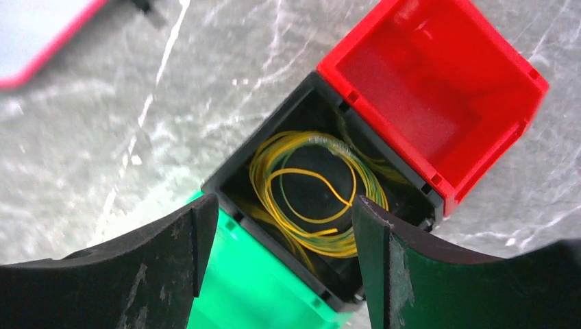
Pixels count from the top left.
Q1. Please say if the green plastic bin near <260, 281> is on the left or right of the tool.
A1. Left

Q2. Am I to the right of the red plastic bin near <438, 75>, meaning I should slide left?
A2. Nope

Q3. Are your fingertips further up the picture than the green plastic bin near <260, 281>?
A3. Yep

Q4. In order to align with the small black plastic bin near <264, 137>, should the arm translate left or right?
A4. Left

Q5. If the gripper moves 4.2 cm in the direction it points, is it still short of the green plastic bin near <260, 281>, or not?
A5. Nope

